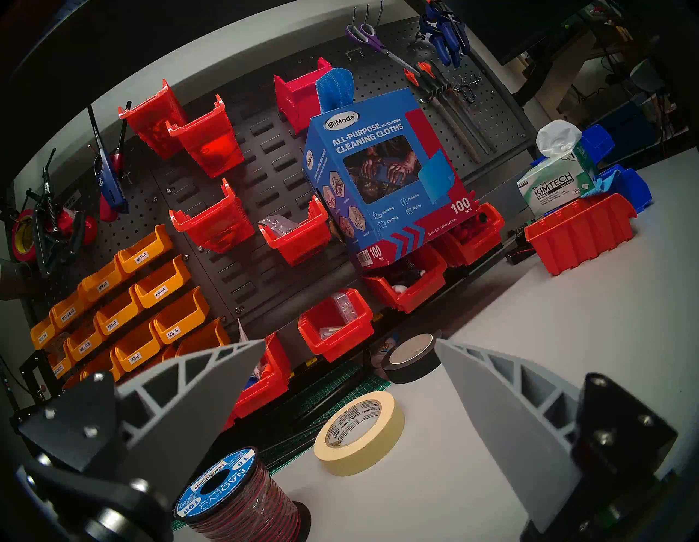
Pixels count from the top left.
Q1. How far from the camera would you say point (289,406) is? Tell me briefly.
A1. 0.543 m.

Q2. Point (449,304) — depth? Tell me briefly.
A2. Approximately 0.575 m.

Q3. Quick check: how far is point (263,276) from point (449,304)? Answer in a sentence.
A3. I'd say 0.406 m.

